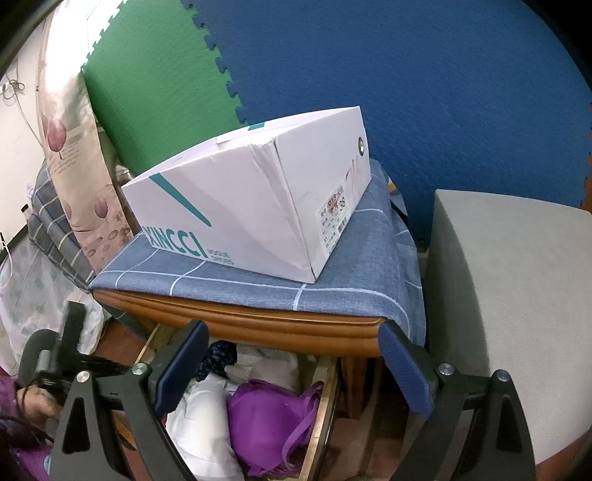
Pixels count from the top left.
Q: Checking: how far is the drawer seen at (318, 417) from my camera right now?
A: Roughly 21.7 centimetres from the viewpoint.
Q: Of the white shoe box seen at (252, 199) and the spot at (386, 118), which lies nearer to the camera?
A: The white shoe box seen at (252, 199) is closer.
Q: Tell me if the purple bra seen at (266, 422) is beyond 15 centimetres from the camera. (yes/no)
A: yes
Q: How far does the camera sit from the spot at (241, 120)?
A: It's about 48.4 centimetres away.
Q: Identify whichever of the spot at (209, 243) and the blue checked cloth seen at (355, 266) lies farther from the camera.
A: The spot at (209, 243) is the farther one.
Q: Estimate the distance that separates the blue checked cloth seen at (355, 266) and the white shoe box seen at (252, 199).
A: About 9.8 centimetres apart.
